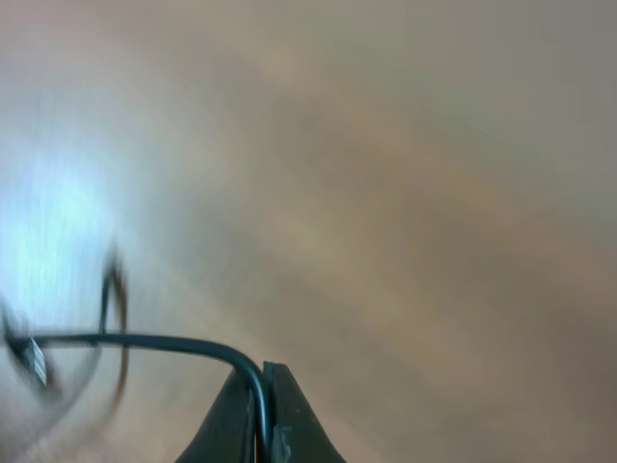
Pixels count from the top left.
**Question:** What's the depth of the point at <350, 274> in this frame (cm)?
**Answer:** Roughly 28.7 cm.

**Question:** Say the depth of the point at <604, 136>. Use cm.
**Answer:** Its depth is about 30.9 cm.

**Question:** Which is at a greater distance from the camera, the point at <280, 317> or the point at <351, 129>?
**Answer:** I'd go with the point at <351, 129>.

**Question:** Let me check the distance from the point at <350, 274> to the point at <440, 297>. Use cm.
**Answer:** It's about 6.4 cm.

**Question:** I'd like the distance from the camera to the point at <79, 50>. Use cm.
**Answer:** It's about 33.6 cm away.

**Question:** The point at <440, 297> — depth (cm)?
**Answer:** The camera is 29.6 cm from the point at <440, 297>.

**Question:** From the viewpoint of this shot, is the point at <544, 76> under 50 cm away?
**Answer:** yep

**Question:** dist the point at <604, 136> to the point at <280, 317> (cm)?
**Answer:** Roughly 25.6 cm in a straight line.

